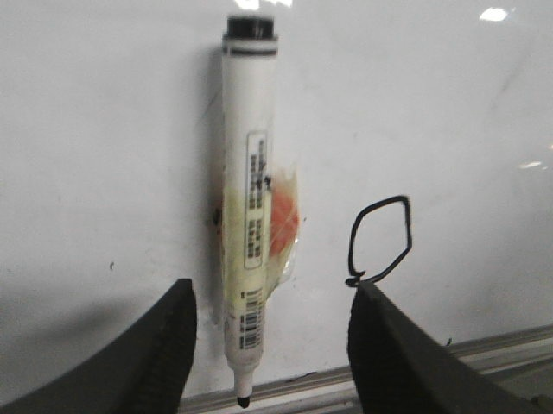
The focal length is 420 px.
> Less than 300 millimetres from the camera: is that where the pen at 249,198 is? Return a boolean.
true
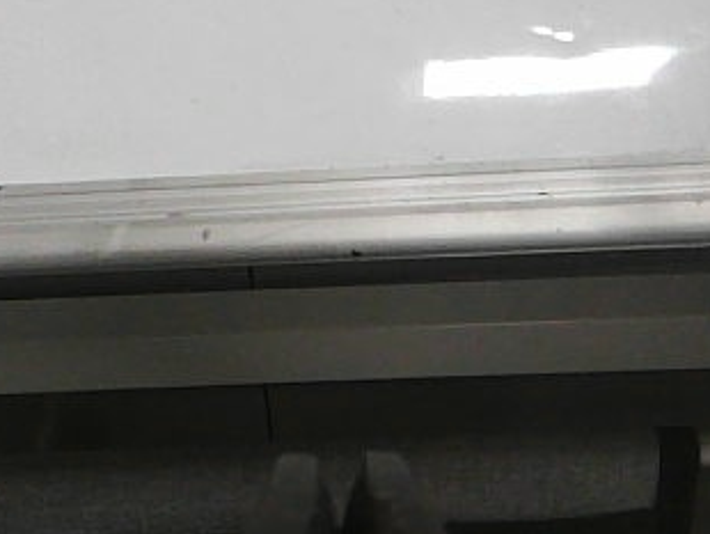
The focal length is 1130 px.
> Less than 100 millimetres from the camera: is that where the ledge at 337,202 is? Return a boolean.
false
